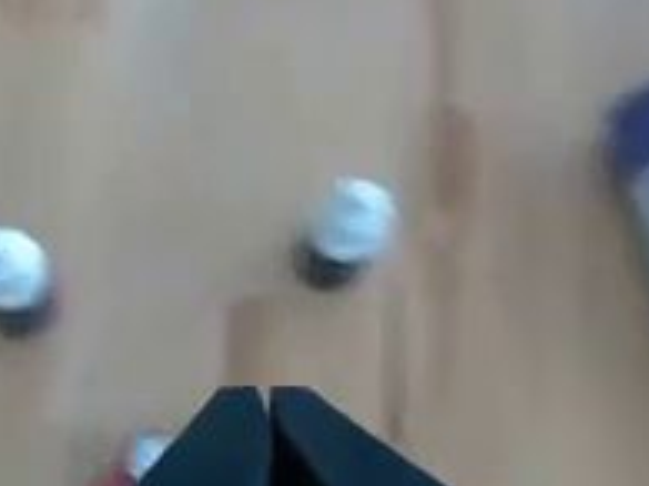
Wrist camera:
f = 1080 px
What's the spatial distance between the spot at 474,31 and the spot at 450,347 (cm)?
Roughly 10 centimetres

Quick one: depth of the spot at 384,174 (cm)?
Roughly 31 centimetres

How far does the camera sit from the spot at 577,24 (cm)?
Roughly 34 centimetres

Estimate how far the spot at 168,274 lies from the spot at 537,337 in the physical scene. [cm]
Roughly 10 centimetres

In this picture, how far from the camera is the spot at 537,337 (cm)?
Roughly 30 centimetres

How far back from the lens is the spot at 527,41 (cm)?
Roughly 33 centimetres

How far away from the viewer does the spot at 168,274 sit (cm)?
Roughly 29 centimetres

